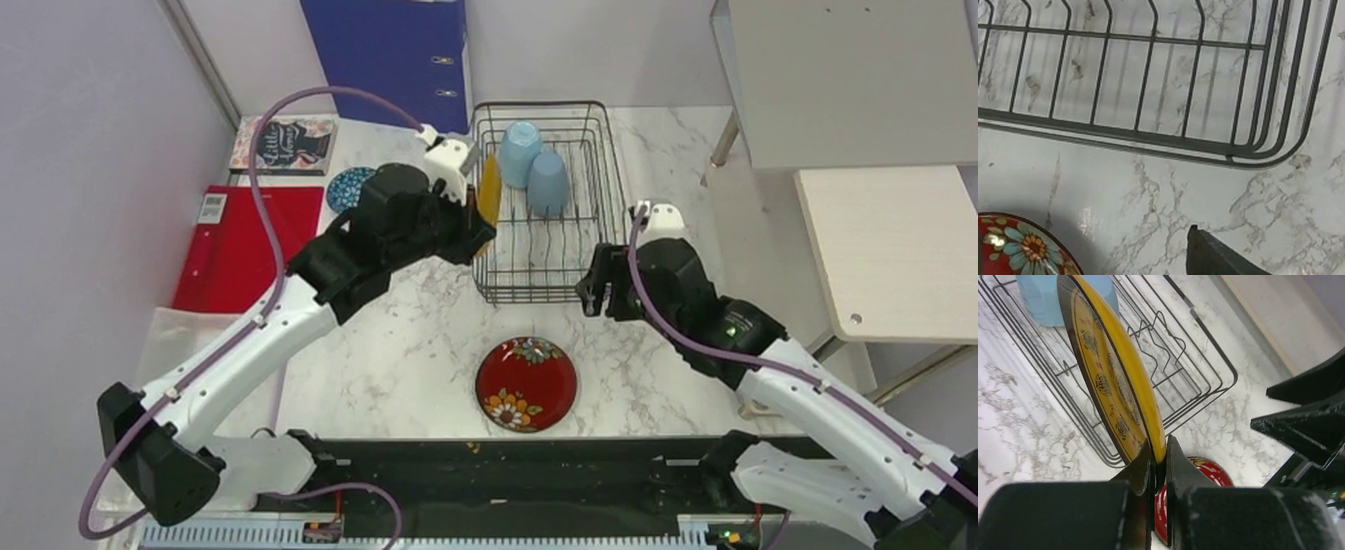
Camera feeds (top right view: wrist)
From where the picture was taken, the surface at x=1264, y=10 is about 33.9 cm away.
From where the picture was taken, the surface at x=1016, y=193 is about 34.4 cm away.
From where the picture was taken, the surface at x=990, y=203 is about 34.6 cm away.
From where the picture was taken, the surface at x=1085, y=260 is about 32.9 cm away.
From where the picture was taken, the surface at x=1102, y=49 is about 35.2 cm away.
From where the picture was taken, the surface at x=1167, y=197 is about 32.8 cm away.
